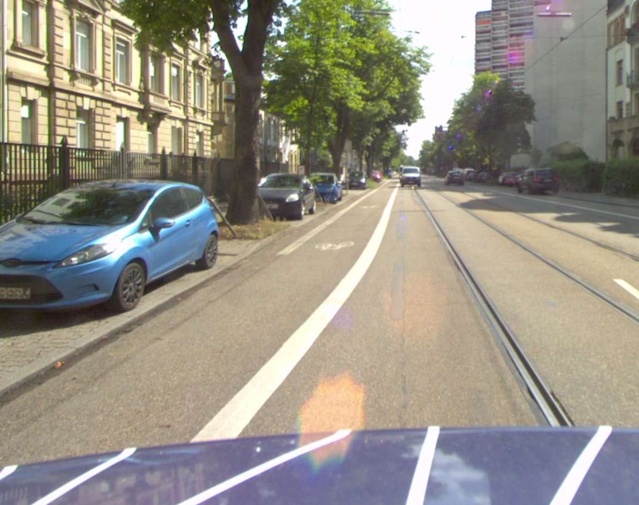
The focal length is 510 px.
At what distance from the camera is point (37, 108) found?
21.6 metres

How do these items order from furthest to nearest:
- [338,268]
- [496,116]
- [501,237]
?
[496,116] → [501,237] → [338,268]

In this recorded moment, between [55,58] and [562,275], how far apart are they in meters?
21.8

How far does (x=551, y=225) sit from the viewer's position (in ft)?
45.1

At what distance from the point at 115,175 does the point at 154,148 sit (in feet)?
52.8

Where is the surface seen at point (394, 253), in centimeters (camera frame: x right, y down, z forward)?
(155, 2, 1012)

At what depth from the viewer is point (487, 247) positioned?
33.8 ft

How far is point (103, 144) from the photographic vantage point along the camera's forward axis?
25.6m

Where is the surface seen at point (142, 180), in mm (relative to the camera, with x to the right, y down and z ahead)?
(-5215, -2330, 17205)

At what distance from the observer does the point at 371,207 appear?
75.1 ft

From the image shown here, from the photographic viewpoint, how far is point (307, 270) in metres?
9.14

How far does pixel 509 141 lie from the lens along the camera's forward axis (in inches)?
2096

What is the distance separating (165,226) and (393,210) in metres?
12.9

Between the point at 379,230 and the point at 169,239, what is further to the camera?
the point at 379,230

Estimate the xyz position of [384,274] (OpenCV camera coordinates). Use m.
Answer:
(1.10, 0.35, 8.20)

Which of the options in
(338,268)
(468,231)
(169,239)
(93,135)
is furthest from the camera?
(93,135)

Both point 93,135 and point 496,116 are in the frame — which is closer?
point 93,135

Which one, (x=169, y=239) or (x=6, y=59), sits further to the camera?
(x=6, y=59)

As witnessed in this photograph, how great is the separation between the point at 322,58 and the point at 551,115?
55.4 meters

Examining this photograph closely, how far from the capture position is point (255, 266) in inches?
394

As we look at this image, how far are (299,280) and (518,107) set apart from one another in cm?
5558

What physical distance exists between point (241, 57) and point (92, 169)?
524 cm

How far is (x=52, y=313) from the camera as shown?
19.7 ft
